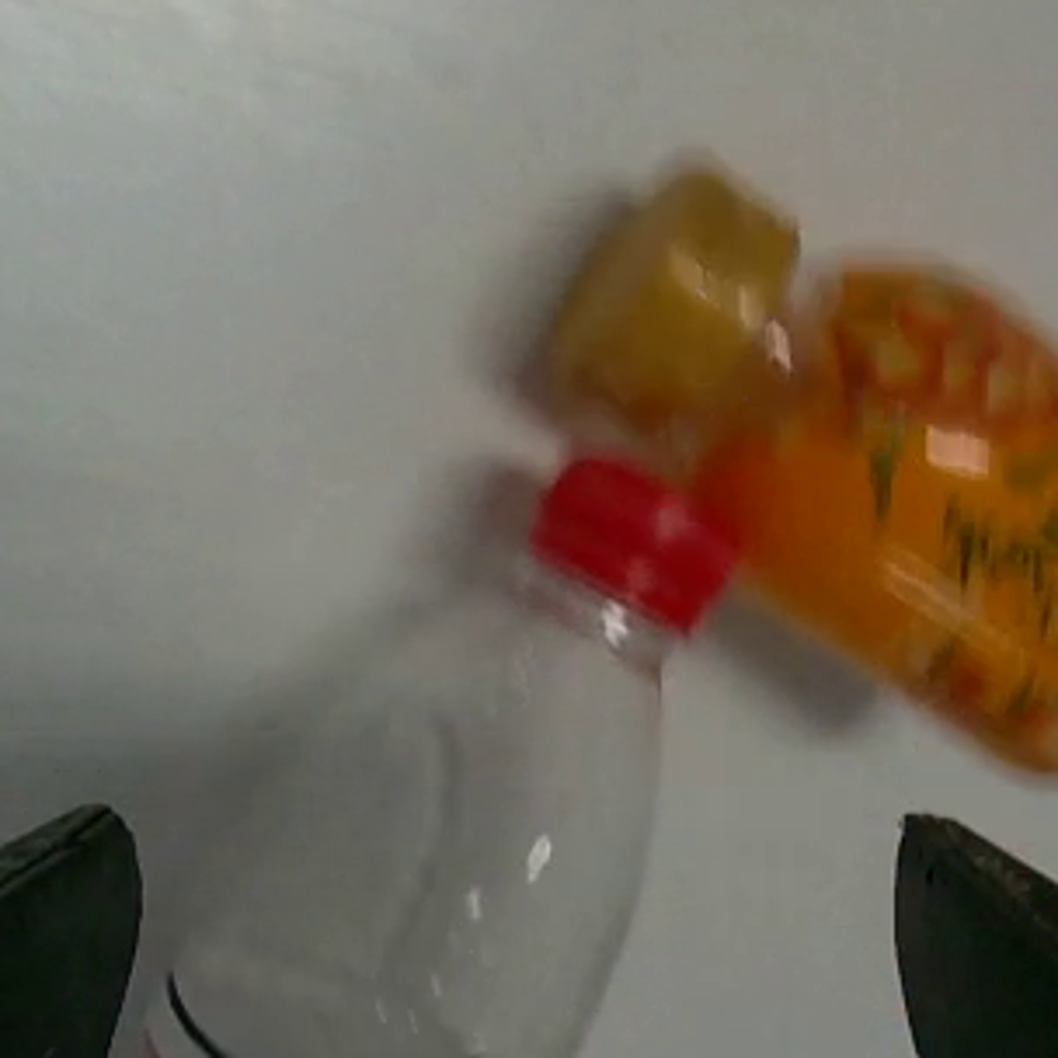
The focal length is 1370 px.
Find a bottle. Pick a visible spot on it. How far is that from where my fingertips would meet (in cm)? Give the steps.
Where the fingertips would meet: at (509, 842), depth ≈ 14.9 cm
Bottle: at (920, 475), depth ≈ 20.2 cm
Forward = object depth − fingertip depth = 20.2 − 14.9 = 5.3 cm
Right of the fingertips ≈ 5.9 cm
Down from the fingertips ≈ -4.8 cm
Straight-line distance = √(forward² + right² + down²) = √(5.3² + 5.9² + (-4.8)²) = 9.3 cm
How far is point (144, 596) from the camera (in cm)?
21.0
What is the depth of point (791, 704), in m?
0.283
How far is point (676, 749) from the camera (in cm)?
27.2
